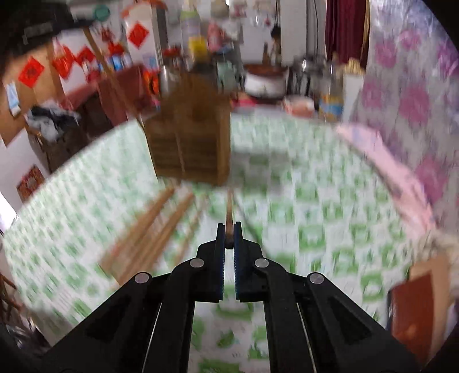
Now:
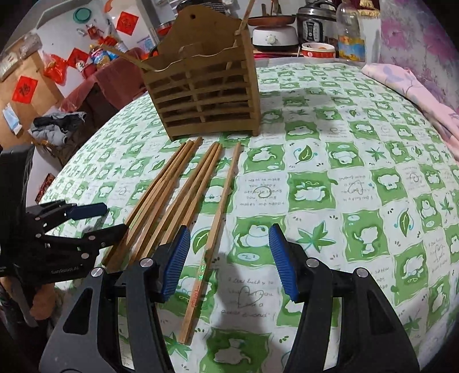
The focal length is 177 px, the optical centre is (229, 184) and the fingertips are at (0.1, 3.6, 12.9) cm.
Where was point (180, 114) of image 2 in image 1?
[167, 160]
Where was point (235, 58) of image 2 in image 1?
[212, 132]
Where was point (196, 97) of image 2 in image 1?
[181, 151]
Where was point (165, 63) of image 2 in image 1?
[162, 115]
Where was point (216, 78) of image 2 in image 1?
[197, 141]
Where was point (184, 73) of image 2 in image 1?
[175, 132]
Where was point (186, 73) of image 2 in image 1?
[176, 133]
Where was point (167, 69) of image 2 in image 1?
[163, 126]
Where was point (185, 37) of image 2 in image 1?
[182, 98]
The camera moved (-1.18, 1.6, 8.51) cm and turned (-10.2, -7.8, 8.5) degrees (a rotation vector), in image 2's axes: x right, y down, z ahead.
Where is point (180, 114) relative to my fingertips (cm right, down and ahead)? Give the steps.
In image 1: (167, 160)
Lens distortion: too large to triangulate
Depth ≈ 23.2 cm
Right of the camera ≈ -7.0 cm
Down from the camera ≈ -10.0 cm
From the fingertips = (right, down, depth) − fingertips = (-7.0, -10.0, 23.2) − (0.1, 3.6, 12.9) = (-7.1, -13.6, 10.3) cm
Would the fingertips close on that exact spot? no
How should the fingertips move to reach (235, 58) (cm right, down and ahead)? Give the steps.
In image 1: (212, 132)
Lens distortion: too large to triangulate
Depth ≈ 15.8 cm
Right of the camera ≈ 0.6 cm
Down from the camera ≈ -13.7 cm
From the fingertips = (right, down, depth) − fingertips = (0.6, -13.7, 15.8) − (0.1, 3.6, 12.9) = (0.5, -17.3, 2.9) cm
Would the fingertips close on that exact spot? no
